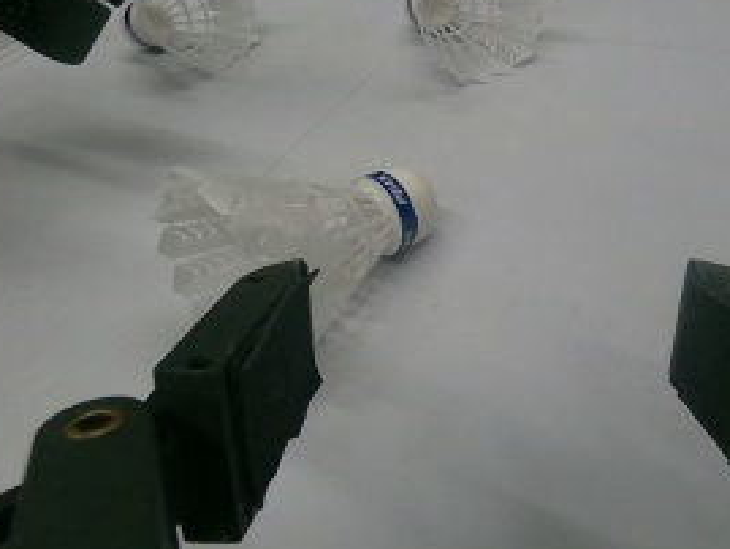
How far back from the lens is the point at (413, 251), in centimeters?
Maybe 19.2 cm.
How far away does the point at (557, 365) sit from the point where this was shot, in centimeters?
15.0 cm, roughly.
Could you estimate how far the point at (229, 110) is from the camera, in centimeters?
Around 28.8 cm.
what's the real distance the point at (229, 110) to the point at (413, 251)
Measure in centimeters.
I get 14.2 cm.
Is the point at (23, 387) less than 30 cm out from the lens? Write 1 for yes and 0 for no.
1
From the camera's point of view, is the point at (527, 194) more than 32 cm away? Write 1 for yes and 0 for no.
0
